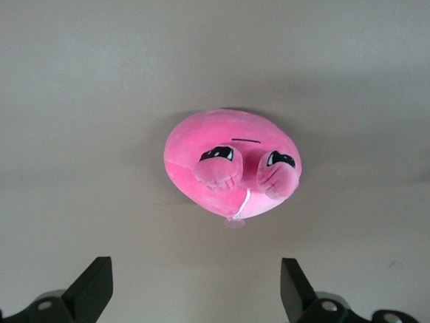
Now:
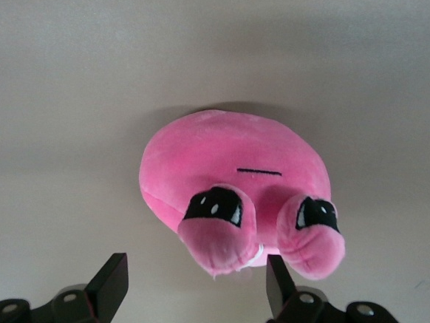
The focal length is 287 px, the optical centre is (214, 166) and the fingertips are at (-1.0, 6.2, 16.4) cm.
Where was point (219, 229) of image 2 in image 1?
[219, 161]
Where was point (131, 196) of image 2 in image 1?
[153, 181]
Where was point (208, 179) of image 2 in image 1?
[213, 145]
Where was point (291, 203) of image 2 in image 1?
[265, 155]
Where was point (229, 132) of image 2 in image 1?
[226, 118]
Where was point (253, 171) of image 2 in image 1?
[242, 139]
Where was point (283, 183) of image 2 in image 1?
[261, 147]
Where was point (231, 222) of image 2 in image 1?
[226, 158]
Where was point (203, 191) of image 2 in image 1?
[209, 150]
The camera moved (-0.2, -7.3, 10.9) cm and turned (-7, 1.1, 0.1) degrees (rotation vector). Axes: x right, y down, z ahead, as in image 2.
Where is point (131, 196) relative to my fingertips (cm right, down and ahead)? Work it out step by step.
In image 1: (153, 181)
Lens distortion: small
Without the rotation = (153, 181) rotated by (7, -1.1, -0.1) degrees = (147, 146)
Disparity in y = 146 − 196 = -50 px
Pixels from centre = 146 − 166 = -20 px
Depth = (focal length × move down − pixels from centre × move ahead) ÷ disparity = (287 × (-7.3) − (-20) × 10.9) ÷ (-50) = (-2095.1 − (-218)) ÷ (-50) = -1877.1 ÷ (-50) = 37.5 cm
Right of the camera = (x − centre x) × depth ÷ focal length = (131 − 214) × 37.5 ÷ 287 = -10.8 cm
Down from the camera = (y − centre y) × depth ÷ focal length = (196 − 166) × 37.5 ÷ 287 = 3.9 cm
From the fingertips = (right, down, depth) − fingertips = (-10.8, 3.9, 37.5) − (-1.0, 6.2, 16.4) = (-9.8, -2.3, 21.1) cm
Between the fingers? no
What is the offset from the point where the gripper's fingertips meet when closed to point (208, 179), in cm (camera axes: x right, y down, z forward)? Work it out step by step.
In image 1: (213, 145)
Lens distortion: small
Without the rotation = (213, 145) rotated by (7, -1.1, -0.1) degrees = (207, 109)
Disparity in y = 109 − 179 = -70 px
Pixels from centre = 109 − 166 = -57 px
Depth = (focal length × move down − pixels from centre × move ahead) ÷ disparity = (287 × (-7.3) − (-57) × 10.9) ÷ (-70) = (-2095.1 − (-621.3)) ÷ (-70) = -1473.8 ÷ (-70) = 21.1 cm
Right of the camera = (x − centre x) × depth ÷ focal length = (208 − 214) × 21.1 ÷ 287 = -0.4 cm
Down from the camera = (y − centre y) × depth ÷ focal length = (179 − 166) × 21.1 ÷ 287 = 1.0 cm
From the fingertips = (right, down, depth) − fingertips = (-0.4, 1.0, 21.1) − (-1.0, 6.2, 16.4) = (0.6, -5.2, 4.7) cm
Between the fingers? no
